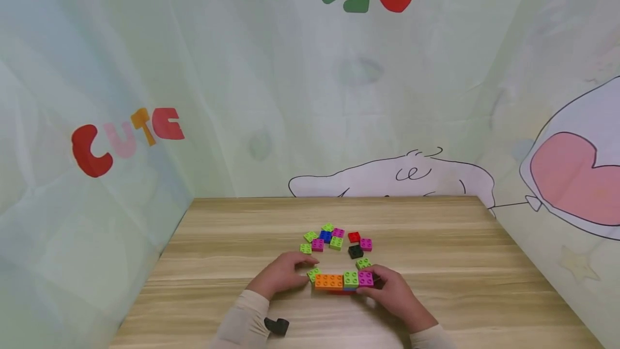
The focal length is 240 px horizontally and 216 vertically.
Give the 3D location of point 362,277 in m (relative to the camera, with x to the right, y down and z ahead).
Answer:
(0.096, 0.253, 0.527)

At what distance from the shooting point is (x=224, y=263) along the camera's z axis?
60.0cm

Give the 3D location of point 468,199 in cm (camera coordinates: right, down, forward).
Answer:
(51.8, 9.6, 82.4)

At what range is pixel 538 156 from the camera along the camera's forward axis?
0.578 m

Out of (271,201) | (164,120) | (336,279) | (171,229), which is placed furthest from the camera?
(271,201)

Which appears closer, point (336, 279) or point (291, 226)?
point (336, 279)

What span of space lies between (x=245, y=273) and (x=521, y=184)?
0.764m

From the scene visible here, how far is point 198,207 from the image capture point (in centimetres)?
74.8

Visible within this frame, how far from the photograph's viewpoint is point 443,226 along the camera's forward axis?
0.721 metres

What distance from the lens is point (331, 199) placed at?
814mm

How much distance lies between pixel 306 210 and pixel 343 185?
0.154 m

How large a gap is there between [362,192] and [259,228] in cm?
36.2

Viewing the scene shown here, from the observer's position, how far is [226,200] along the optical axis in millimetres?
783

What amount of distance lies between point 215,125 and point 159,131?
134mm

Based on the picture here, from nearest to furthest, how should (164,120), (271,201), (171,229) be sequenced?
(164,120), (171,229), (271,201)

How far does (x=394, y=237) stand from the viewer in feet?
2.237

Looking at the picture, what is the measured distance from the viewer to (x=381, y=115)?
0.630 metres

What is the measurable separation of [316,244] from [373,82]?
48.7 cm

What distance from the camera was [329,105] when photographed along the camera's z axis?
0.616 metres

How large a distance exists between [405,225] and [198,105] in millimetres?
684

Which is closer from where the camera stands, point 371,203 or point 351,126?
point 351,126

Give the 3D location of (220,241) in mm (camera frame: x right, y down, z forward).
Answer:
(-273, 205, 657)
